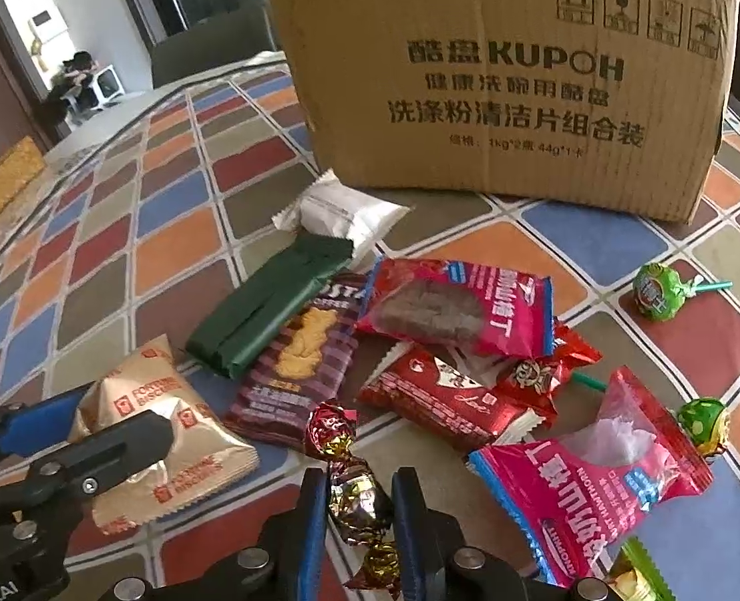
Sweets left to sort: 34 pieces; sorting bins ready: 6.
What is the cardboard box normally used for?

Packing and shipping goods

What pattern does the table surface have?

It has a pattern of multicoloured squares separated by pale lines.

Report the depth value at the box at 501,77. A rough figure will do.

17 cm.

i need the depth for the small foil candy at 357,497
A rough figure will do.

10 cm.

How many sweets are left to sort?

There are 34 pieces left to sort.

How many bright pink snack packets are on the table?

Two packets

